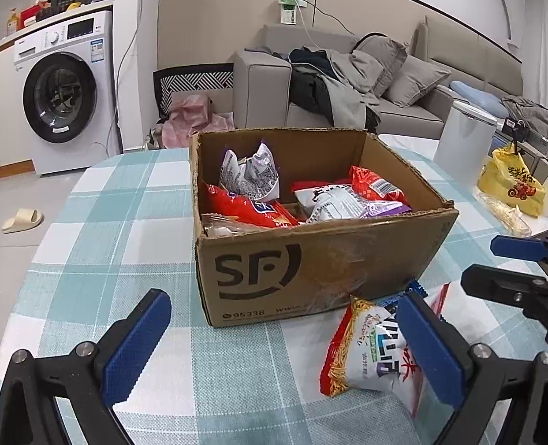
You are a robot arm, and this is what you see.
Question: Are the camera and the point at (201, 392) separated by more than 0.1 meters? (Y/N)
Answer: Y

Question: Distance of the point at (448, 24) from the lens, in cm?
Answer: around 187.3 centimeters

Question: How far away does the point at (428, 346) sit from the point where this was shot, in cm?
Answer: around 8.3 centimeters

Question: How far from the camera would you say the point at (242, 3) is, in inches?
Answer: around 67.2 inches

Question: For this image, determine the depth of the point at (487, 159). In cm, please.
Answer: around 84.0 centimeters

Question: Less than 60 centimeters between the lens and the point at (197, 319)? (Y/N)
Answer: Y

